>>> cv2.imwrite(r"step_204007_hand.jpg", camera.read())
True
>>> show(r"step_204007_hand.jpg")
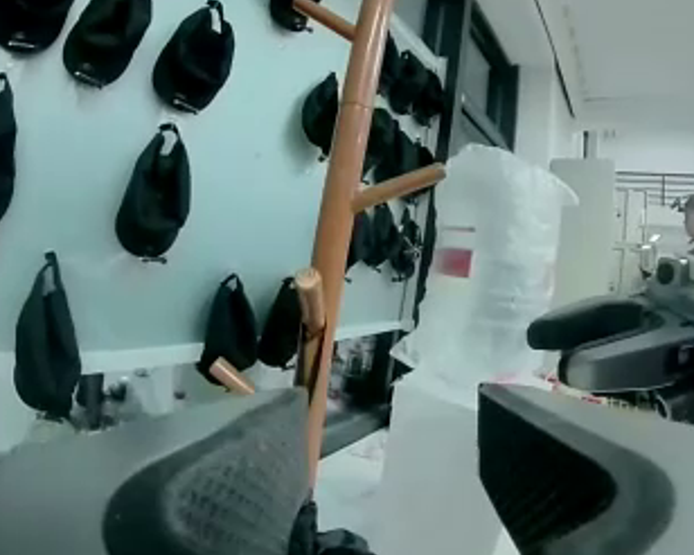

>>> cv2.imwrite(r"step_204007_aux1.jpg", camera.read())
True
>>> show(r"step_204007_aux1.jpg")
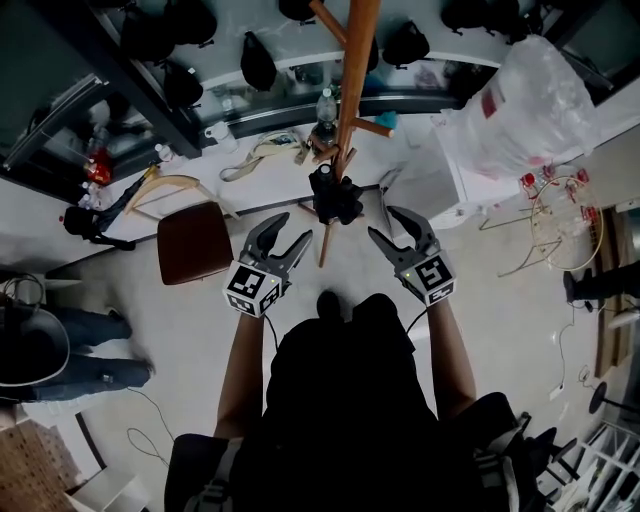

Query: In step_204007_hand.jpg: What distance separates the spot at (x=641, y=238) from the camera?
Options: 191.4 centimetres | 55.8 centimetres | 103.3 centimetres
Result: 191.4 centimetres
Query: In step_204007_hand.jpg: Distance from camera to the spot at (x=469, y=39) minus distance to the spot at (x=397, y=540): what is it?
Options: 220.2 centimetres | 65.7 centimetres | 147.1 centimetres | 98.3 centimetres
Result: 98.3 centimetres
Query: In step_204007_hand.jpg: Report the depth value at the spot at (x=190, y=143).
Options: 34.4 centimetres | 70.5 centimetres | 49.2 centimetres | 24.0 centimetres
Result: 70.5 centimetres
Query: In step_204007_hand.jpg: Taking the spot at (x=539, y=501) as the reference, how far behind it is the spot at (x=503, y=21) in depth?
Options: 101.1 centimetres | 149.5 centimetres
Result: 149.5 centimetres
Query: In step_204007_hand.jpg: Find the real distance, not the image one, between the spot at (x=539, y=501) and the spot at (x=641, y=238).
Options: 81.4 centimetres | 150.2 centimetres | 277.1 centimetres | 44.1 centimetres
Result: 277.1 centimetres
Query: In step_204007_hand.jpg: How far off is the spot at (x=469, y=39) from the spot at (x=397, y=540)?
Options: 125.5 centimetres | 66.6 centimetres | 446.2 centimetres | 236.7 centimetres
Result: 236.7 centimetres
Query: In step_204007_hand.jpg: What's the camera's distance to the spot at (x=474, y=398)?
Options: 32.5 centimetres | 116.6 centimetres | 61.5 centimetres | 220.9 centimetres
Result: 61.5 centimetres
